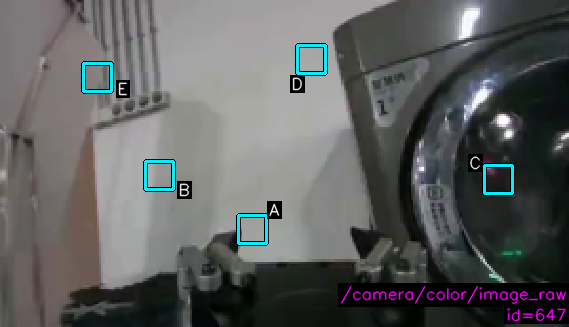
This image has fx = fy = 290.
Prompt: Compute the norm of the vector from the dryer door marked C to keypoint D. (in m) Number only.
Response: 1.14

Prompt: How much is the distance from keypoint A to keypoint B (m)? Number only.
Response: 0.63

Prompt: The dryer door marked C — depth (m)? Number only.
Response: 0.55

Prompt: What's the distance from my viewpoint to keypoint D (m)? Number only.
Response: 1.50

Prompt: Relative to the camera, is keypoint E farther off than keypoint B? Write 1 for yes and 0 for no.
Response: 0

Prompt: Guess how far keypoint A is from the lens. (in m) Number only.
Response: 1.49

